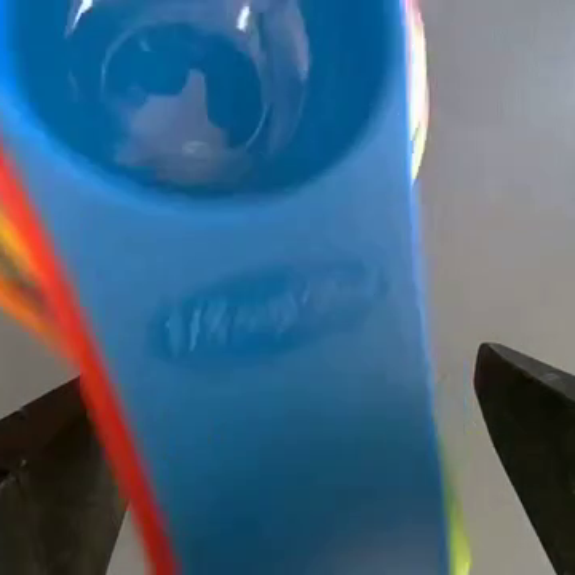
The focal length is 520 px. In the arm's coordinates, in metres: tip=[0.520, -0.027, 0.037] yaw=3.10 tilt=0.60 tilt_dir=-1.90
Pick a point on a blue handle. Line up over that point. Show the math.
Blue handle: at (285, 384)
Spot straight below the gripper: (334, 377)
Gap right in the picture ~ -0.019 m
Gap up in the picture ~ -0.003 m
Picture right, in the arm's axes = (cos(yaw), sin(yaw)) = (cos(3.10), sin(3.10)) = (-0.999, 0.042)
Picture up, in the arm's axes = (-sin(yaw), cos(yaw)) = (-0.042, -0.999)
Move = gap right * picture right + gap up * picture up = -0.019 * (-0.999, 0.042) + (-0.003) * (-0.042, -0.999) = (0.019, 0.002) m
Goal = tip + move = (0.520, -0.027) + (0.019, 0.002) = (0.539, -0.025) m
Distance to move = sqrt(0.019**2 + 0.002**2) = 0.019 m
Lined up already (within 0.02 m)? 0.019 < 0.02, so yes
